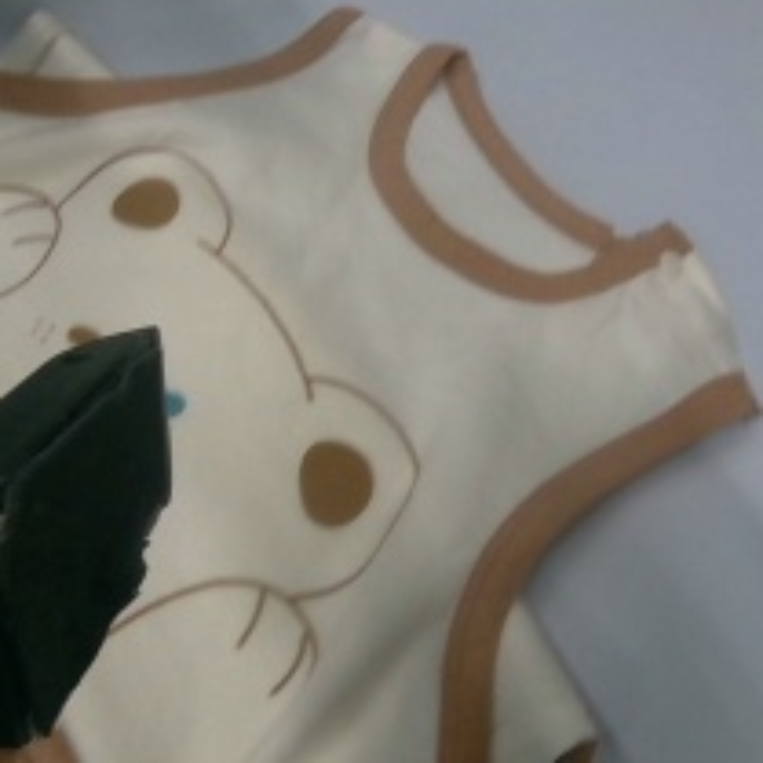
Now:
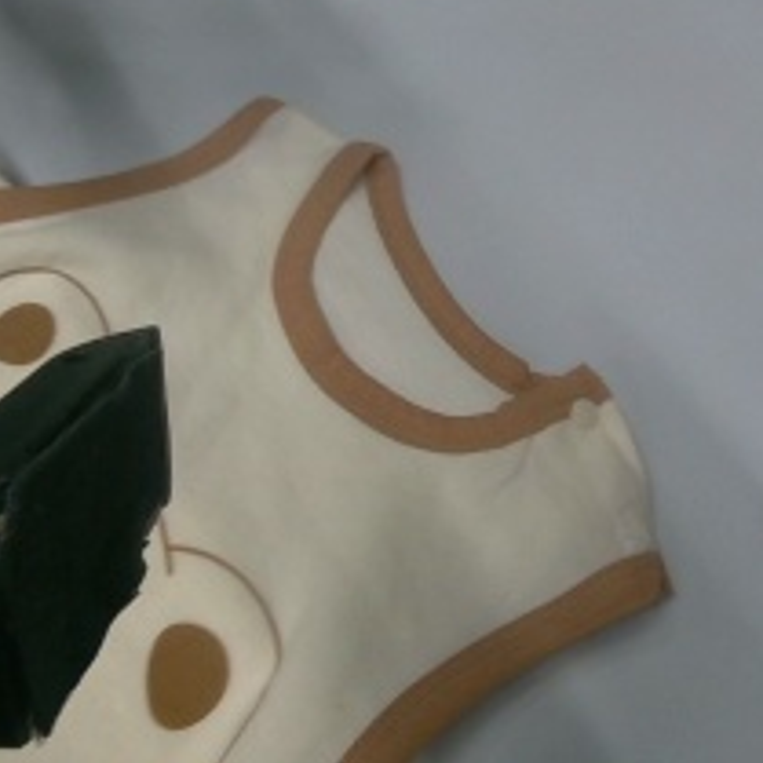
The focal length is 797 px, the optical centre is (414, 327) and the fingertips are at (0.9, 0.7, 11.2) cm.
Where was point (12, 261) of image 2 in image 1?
[130, 142]
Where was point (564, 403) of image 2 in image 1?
[651, 255]
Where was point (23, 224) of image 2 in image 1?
[136, 111]
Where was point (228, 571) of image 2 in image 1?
[362, 399]
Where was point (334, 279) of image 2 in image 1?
[425, 160]
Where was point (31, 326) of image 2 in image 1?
[156, 197]
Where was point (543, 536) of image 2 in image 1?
[643, 365]
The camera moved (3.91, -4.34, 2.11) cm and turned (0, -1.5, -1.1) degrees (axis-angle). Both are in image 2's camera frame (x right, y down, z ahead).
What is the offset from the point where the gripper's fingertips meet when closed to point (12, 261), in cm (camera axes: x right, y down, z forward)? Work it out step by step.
In image 1: (130, 142)
Lens distortion: small
Corrected for the turn = (130, 142) rotated by (0, 1.5, 1.1) degrees = (157, 138)
Shift in x = 157 - 12 = 145 px
Pixels from centre = 157 - 414 = -257 px
Depth = (focal length * move right - pixels from centre * move ahead) / shift = (797 * 3.91 - (-257) * 2.11) / 145 = (3116.27 - (-542.27)) / 145 = 3658.54 / 145 = 25.2 cm
Right of the camera = (x - centre x) * depth / focal length = (12 - 414) * 25.2 / 797 = -12.7 cm
Down from the camera = (y - centre y) * depth / focal length = (261 - 327) * 25.2 / 797 = -2.1 cm
From the fingertips = (right, down, depth) - fingertips = (-12.7, -2.1, 25.2) - (0.9, 0.7, 11.2) = (-13.6, -2.8, 14.0) cm
If I closed now, would that point be between the fingertips? no
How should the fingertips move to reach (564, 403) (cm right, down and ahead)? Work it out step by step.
In image 1: (651, 255)
Lens distortion: small
Corrected for the turn = (651, 255) rotated by (0, 1.5, 1.1) degrees = (675, 259)
Shift in y = 259 - 403 = -144 px
Pixels from centre = 259 - 327 = -68 px
Depth = (focal length * move down - pixels from centre * move ahead) / shift = (797 * (-4.34) - (-68) * 2.11) / (-144) = (-3458.98 - (-143.48)) / (-144) = -3315.5 / (-144) = 23.0 cm
Right of the camera = (x - centre x) * depth / focal length = (564 - 414) * 23.0 / 797 = 4.3 cm
Down from the camera = (y - centre y) * depth / focal length = (403 - 327) * 23.0 / 797 = 2.2 cm
From the fingertips = (right, down, depth) - fingertips = (4.3, 2.2, 23.0) - (0.9, 0.7, 11.2) = (3.4, 1.5, 11.8) cm
If I closed now, would that point be between the fingertips? no
